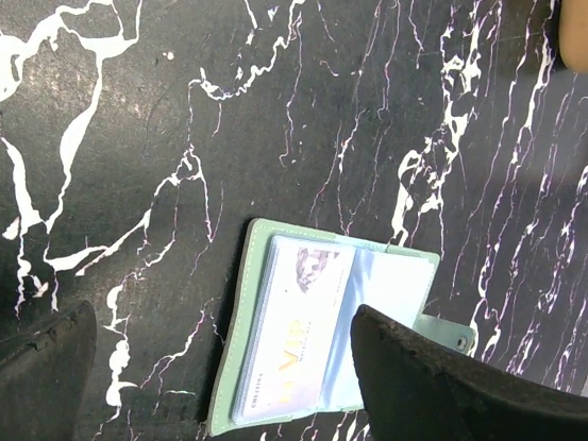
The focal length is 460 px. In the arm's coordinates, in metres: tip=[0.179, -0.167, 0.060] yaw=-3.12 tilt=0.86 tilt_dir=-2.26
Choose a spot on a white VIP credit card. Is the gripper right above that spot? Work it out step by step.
White VIP credit card: at (307, 265)
Going straight down, the gripper lands at: (153, 278)
Gap right in the image ≈ 0.077 m
Gap up in the image ≈ -0.006 m (measured in the arm's xy plane; from this camera angle, the point appears above the landing spot)
Image right, in the arm's axes = (cos(yaw), sin(yaw)) = (cos(-3.12), sin(-3.12)) = (-1.000, -0.022)
Image up, in the arm's axes = (-sin(yaw), cos(yaw)) = (0.022, -1.000)
Move = gap right · image right + gap up · image up = 0.077 · (-1.000, -0.022) + (-0.006) · (0.022, -1.000) = (-0.077, 0.004) m
New position = tip + move = (0.179, -0.167) + (-0.077, 0.004) = (0.102, -0.163) m
Distance to move = √((-0.077)² + 0.004²) = 0.077 m
Lined up (within 0.02 m)? 0.077 ≥ 0.02, so no
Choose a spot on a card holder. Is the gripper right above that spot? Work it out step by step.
Card holder: at (279, 385)
Going straight down, the gripper lands at: (153, 278)
Gap right in the image ≈ 0.062 m
Gap up in the image ≈ -0.065 m
Image right, in the arm's axes = (cos(yaw), sin(yaw)) = (cos(-3.12), sin(-3.12)) = (-1.000, -0.022)
Image up, in the arm's axes = (-sin(yaw), cos(yaw)) = (0.022, -1.000)
Move = gap right · image right + gap up · image up = 0.062 · (-1.000, -0.022) + (-0.065) · (0.022, -1.000) = (-0.063, 0.064) m
New position = tip + move = (0.179, -0.167) + (-0.063, 0.064) = (0.116, -0.103) m
Distance to move = √((-0.063)² + 0.064²) = 0.090 m
Lined up (within 0.02 m)? 0.090 ≥ 0.02, so no
